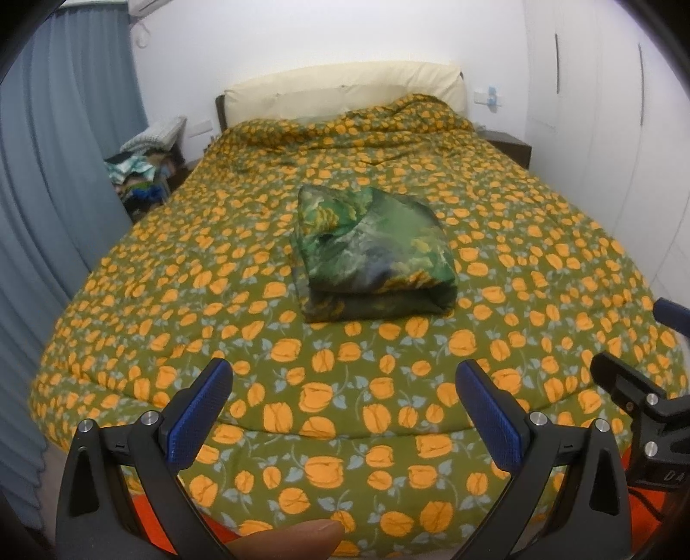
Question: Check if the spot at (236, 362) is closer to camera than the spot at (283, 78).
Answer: yes

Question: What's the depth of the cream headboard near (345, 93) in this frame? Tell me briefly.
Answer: Estimated at 138.9 cm.

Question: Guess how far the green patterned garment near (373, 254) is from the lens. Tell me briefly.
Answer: Around 40.3 cm.

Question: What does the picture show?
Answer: A gripper with blue pads faces a bed in a bedroom, with a folded green cloth item lying on the bedding.

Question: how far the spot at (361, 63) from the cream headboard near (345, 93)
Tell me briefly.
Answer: Best guess: 27.6 cm.

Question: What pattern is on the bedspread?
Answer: Yellow-orange flowers with grayish leaves

